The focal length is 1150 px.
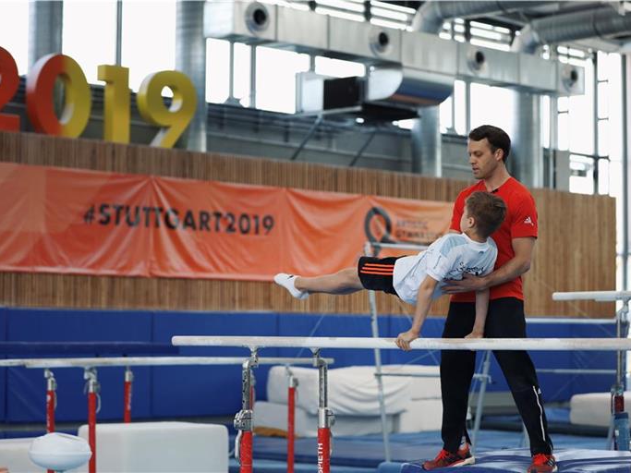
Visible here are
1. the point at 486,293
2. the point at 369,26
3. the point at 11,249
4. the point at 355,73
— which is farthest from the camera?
the point at 355,73

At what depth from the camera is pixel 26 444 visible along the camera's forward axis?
7153 mm

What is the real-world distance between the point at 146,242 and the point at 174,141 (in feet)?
4.67

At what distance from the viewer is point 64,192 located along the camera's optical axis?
1220 centimetres

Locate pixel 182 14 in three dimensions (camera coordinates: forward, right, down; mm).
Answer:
(13988, -1615, -2697)

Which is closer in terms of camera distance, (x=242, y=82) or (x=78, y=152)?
(x=78, y=152)

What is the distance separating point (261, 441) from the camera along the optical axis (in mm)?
11817

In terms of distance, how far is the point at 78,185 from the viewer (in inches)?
485

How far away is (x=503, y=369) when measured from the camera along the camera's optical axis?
15.7 ft

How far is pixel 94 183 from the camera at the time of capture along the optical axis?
12431 mm

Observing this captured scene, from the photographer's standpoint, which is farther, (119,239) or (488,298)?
(119,239)

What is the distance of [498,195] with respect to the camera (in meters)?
4.92

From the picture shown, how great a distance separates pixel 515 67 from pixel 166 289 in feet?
20.5

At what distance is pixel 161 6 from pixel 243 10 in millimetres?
2718

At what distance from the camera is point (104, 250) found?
41.1ft

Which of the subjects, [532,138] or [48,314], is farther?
[532,138]

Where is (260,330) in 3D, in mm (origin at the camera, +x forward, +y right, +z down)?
(13536, -651, 1102)

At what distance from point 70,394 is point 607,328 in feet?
27.0

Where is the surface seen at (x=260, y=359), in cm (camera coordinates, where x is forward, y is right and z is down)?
(643, -30, 69)

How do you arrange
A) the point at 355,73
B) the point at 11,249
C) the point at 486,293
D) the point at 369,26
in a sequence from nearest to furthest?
the point at 486,293 < the point at 11,249 < the point at 369,26 < the point at 355,73

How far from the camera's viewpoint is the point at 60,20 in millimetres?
13309

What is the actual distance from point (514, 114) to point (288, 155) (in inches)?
167

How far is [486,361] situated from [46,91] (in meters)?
6.02
